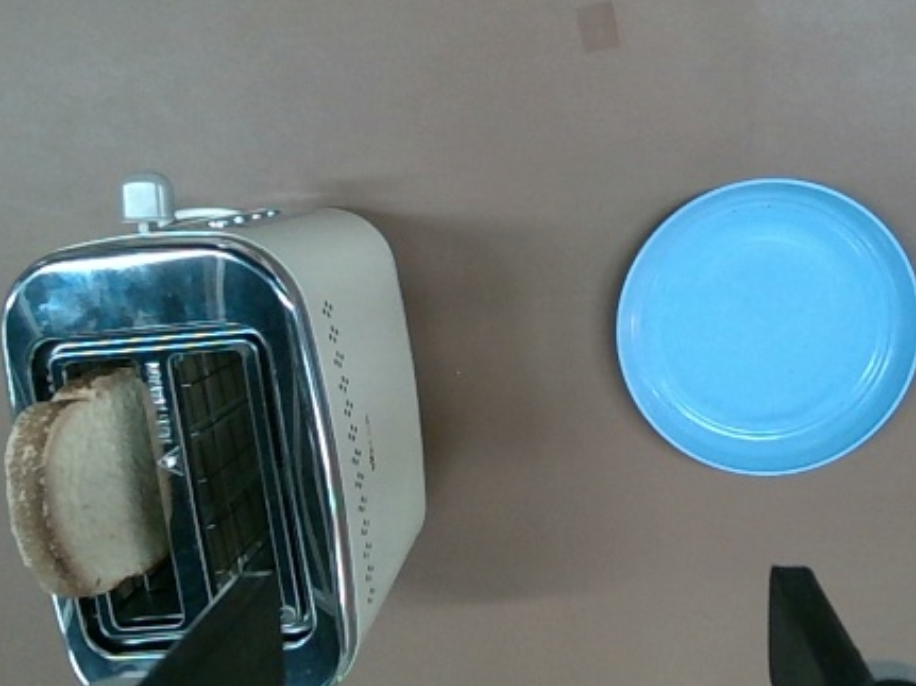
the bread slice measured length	0.098 m
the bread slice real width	0.069 m
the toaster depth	0.419 m
